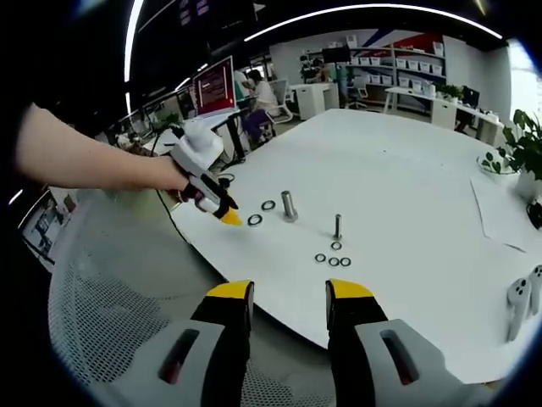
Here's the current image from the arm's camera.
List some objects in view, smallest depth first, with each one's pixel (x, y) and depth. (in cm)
1. metal bolt: [337, 236], 31.1 cm
2. white desk: [387, 205], 34.6 cm
3. metal bolt: [290, 214], 36.9 cm
4. computer monitor: [214, 91], 64.9 cm
5. white desk: [313, 99], 286.6 cm

